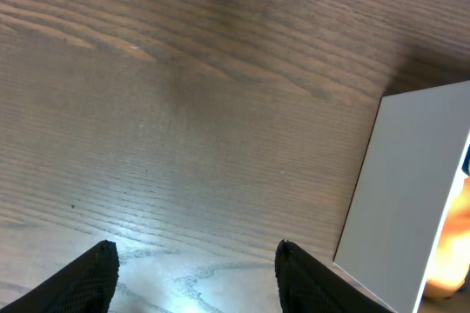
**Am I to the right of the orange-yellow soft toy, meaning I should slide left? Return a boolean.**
false

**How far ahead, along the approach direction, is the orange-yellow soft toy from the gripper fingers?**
13.5cm

